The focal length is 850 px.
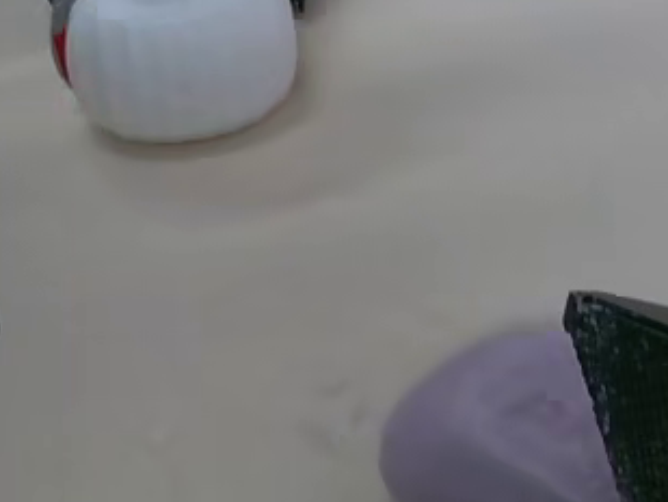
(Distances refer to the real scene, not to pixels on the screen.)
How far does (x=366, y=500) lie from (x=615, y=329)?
2.54 inches

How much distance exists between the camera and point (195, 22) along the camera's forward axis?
233 mm

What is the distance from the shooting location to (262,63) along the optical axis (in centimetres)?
24.3

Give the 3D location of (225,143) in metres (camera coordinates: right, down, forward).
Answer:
(-0.033, -0.032, 0.256)

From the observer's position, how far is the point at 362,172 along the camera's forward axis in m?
0.237

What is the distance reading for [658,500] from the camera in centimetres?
8.9

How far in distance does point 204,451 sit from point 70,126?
150 mm

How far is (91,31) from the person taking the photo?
231 mm

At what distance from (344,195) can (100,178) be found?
0.074m

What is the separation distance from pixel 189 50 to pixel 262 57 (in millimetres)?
22

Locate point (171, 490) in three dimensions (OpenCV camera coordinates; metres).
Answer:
(-0.030, 0.044, 0.153)

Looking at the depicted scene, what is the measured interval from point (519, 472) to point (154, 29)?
0.155m

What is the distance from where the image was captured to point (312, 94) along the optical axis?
10.86 inches

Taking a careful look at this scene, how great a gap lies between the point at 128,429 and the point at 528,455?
0.251 feet

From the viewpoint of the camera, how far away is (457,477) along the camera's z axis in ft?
0.459

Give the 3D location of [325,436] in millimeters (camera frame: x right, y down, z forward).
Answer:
(-2, 35, 161)

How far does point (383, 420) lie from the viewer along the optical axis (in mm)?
163

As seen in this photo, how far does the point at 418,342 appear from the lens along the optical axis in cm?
18.1
